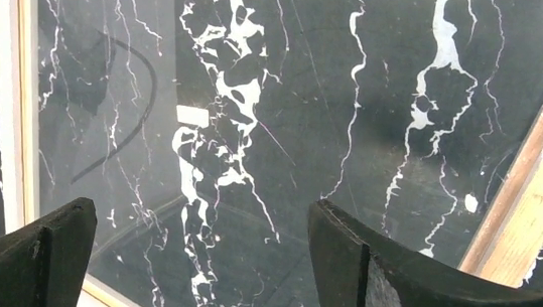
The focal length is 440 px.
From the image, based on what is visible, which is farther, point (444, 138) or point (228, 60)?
point (228, 60)

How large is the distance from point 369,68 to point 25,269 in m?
0.17

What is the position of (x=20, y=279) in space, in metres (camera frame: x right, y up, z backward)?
(-0.054, -0.027, -0.087)

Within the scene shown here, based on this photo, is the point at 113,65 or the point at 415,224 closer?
the point at 415,224

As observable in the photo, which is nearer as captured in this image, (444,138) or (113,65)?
(444,138)

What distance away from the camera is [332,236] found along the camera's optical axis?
119 mm

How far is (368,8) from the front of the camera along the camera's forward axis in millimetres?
202

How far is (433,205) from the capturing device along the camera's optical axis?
21.7 cm

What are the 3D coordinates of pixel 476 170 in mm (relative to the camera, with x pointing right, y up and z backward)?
(90, -8, -205)

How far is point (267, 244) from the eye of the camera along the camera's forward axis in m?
0.26

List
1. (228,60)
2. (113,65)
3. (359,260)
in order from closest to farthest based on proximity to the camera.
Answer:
(359,260) → (228,60) → (113,65)

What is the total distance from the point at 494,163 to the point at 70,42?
25.7cm

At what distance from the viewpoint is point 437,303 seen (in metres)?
0.07

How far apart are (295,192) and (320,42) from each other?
0.08 m

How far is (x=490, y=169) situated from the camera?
0.666 ft

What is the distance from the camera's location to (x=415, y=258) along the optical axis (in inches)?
3.75

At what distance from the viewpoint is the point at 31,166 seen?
1.093ft

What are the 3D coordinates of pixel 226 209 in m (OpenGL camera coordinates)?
(-0.029, -0.035, -0.268)

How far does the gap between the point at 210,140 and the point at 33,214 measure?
19.7cm

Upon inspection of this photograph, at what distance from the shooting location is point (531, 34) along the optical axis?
182mm

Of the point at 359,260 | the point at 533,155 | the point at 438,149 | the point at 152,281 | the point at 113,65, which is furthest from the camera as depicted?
the point at 152,281

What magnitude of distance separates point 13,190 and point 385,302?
13.44 inches
